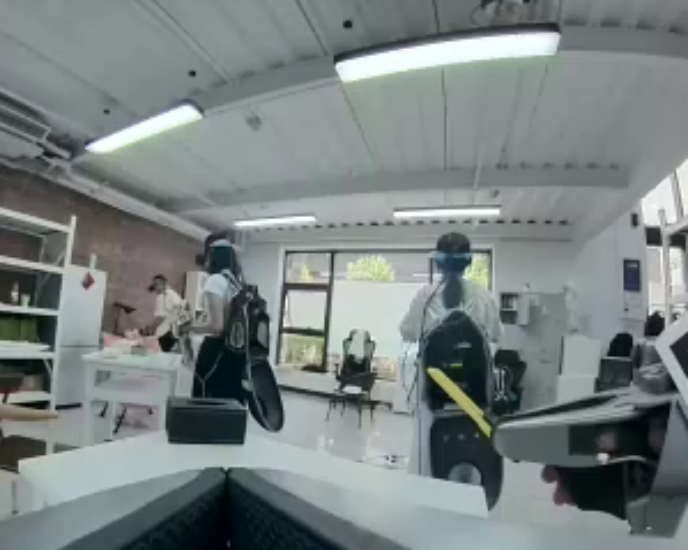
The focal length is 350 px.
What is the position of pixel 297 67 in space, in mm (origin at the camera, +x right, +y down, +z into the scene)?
(-242, -1423, 2221)

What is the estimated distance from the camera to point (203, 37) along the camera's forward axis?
74.79 inches

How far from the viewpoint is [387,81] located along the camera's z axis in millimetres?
2497

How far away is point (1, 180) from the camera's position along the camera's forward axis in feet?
7.613

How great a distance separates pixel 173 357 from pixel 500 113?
3.253 m

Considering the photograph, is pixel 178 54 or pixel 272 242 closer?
pixel 178 54

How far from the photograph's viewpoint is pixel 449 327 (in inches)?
61.05

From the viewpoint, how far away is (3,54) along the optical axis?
58.40 inches

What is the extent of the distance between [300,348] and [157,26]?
14.111 ft

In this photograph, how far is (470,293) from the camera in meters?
1.720

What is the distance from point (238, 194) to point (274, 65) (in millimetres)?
2348

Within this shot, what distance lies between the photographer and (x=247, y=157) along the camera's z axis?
11.790 feet

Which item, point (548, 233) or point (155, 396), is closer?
point (155, 396)

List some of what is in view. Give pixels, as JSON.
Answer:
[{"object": "knife", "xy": [461, 399]}]

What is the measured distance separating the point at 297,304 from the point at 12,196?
416.1 centimetres

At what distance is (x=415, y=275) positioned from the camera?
17.503ft

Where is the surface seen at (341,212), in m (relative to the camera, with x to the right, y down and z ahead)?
(-0.017, -0.908, 5.167)

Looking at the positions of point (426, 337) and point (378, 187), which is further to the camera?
point (378, 187)
